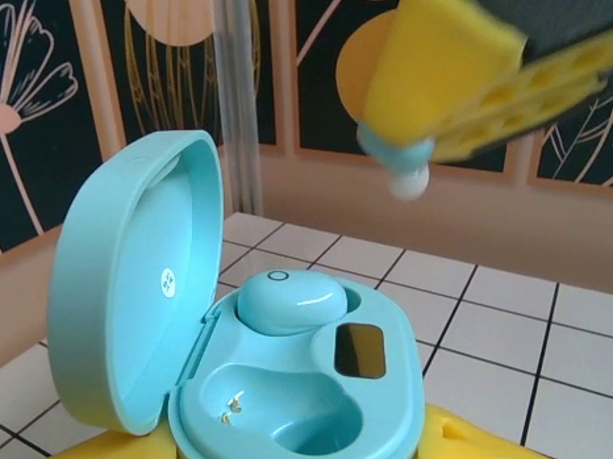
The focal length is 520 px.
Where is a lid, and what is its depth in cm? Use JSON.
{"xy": [136, 263], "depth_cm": 8.7}
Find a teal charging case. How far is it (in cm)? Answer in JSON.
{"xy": [288, 391], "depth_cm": 8.3}
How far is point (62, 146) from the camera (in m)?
0.587
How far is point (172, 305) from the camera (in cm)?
10.1
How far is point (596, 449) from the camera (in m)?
0.431
